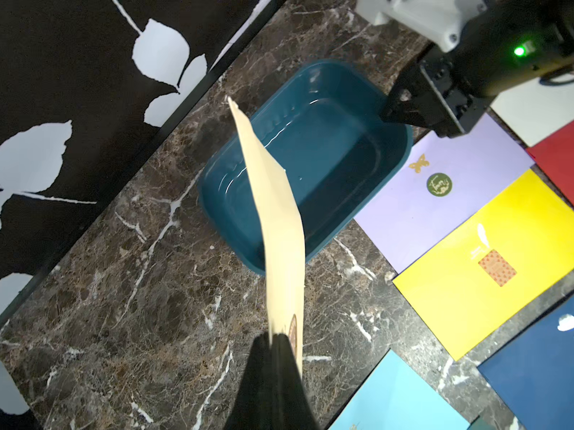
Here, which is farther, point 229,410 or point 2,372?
point 2,372

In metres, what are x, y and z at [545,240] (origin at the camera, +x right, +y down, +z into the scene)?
(0.312, 0.029, 0.325)

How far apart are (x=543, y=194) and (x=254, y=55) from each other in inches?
16.95

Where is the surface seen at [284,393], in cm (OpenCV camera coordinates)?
(-0.1, 4.5, 6.6)

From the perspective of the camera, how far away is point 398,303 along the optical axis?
327 mm

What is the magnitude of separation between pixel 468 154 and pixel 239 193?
1.027ft

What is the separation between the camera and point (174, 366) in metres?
0.332

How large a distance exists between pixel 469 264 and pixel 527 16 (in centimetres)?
26.6

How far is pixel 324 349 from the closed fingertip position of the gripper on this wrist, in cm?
26.2

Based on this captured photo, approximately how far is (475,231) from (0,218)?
614 millimetres

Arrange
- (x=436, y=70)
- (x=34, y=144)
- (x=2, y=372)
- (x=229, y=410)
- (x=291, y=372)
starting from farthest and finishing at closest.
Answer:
(x=2, y=372)
(x=229, y=410)
(x=34, y=144)
(x=436, y=70)
(x=291, y=372)

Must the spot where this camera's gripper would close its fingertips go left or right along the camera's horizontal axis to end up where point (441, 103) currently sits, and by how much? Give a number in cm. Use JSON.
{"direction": "right", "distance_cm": 12.3}

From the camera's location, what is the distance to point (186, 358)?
332 millimetres

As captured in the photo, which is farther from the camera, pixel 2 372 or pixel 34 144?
pixel 2 372

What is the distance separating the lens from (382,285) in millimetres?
330

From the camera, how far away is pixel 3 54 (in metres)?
0.196

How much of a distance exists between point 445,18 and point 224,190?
28.3 centimetres

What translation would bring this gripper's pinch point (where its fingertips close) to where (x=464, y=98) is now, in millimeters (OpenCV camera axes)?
(141, -130, 95)

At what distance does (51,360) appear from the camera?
343 millimetres

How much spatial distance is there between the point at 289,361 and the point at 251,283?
10.63 inches

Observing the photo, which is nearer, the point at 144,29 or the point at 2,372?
the point at 144,29

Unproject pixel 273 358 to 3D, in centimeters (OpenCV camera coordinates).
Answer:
(-0.5, 4.3, 7.9)

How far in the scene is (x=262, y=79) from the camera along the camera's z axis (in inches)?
14.62

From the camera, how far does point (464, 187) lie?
33.7 cm

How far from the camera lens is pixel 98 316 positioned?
346 mm

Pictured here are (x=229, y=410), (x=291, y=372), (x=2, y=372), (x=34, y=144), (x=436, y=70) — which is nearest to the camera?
(x=291, y=372)

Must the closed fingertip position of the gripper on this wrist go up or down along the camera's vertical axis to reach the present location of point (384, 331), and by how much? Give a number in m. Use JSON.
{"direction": "down", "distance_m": 0.091}
